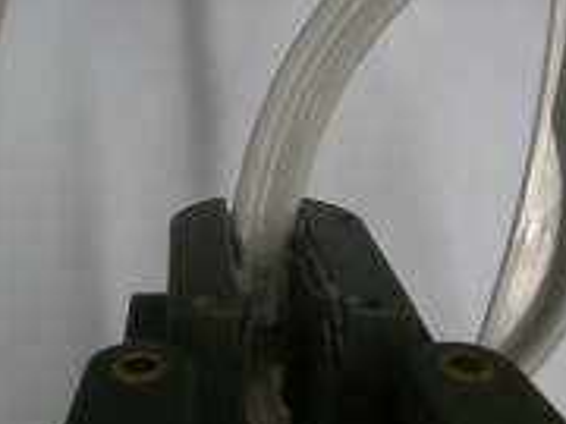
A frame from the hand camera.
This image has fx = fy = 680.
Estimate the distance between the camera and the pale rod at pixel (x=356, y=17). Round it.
The pale rod at pixel (x=356, y=17) sits 4 inches from the camera.

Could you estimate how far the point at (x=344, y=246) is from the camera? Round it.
The range from the camera to the point at (x=344, y=246) is 3 inches.

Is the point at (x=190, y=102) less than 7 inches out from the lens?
no

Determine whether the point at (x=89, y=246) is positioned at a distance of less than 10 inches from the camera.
yes

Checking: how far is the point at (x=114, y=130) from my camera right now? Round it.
The distance between the lens and the point at (x=114, y=130) is 9 inches.

